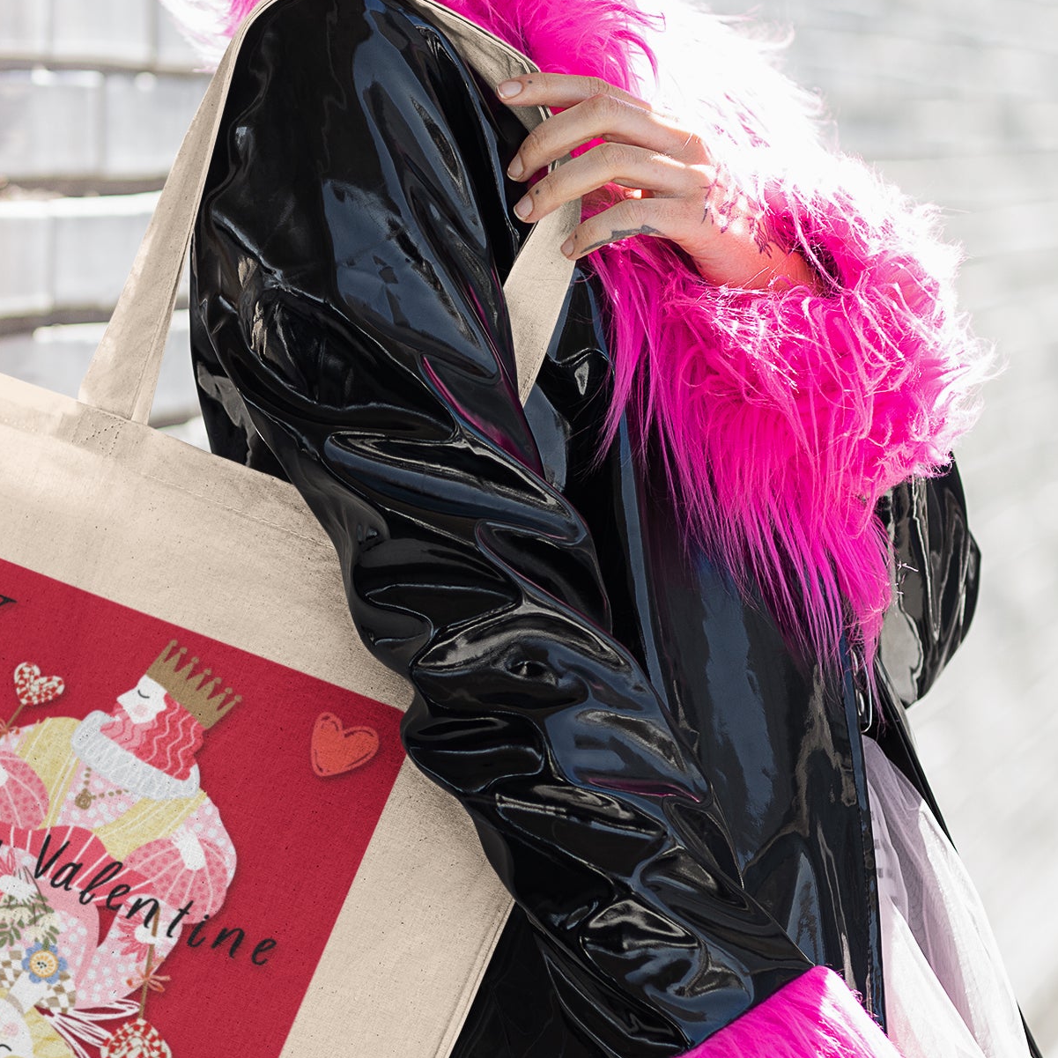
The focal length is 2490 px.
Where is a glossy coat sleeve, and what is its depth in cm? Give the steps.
Position in the image: (463, 506)
Edges: (263, 18), (678, 1049)
Span in the image = √((678 − 263)² + (1049 − 18)²) = 1111 px
True span ≈ 49.2 cm
Distance from the camera = focal length × true span ÷ span in the image = 2490 × 49.2 ÷ 1111 = 110.3 cm
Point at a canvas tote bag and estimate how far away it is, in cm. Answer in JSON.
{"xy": [45, 889], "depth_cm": 117.3}
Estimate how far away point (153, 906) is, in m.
1.170
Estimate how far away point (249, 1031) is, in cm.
116.7
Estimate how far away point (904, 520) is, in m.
1.407
